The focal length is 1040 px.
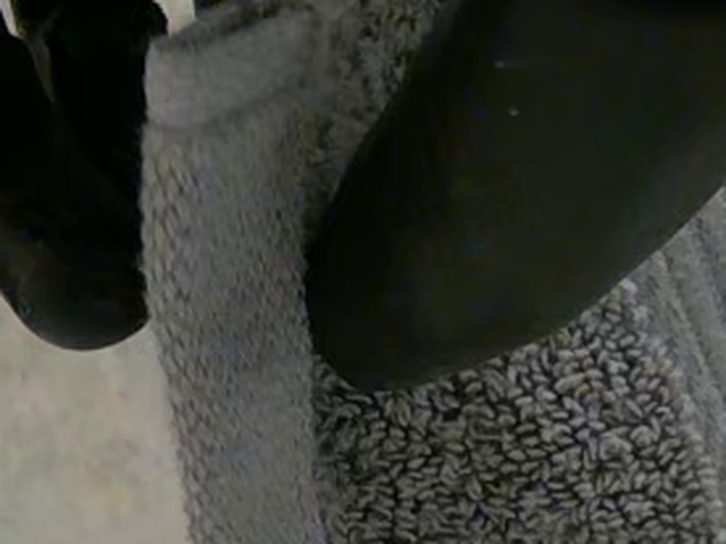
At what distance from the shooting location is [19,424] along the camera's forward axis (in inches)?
24.81

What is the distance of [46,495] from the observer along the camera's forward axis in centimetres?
63.3

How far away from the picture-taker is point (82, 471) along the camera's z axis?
2.102 ft

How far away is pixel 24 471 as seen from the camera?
63.0 cm
